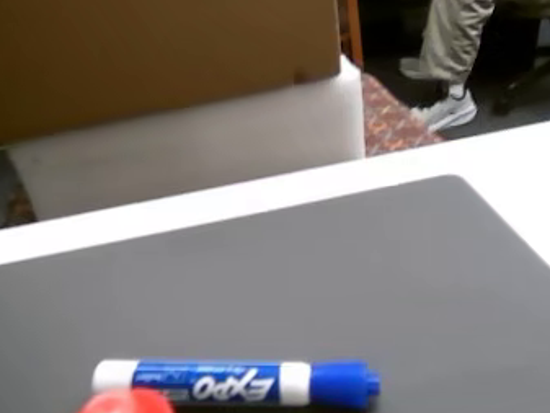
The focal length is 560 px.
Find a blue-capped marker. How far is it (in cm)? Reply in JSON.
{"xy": [291, 384], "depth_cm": 21.7}
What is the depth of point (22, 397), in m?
0.251
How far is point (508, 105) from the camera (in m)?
1.708
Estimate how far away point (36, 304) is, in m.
0.302
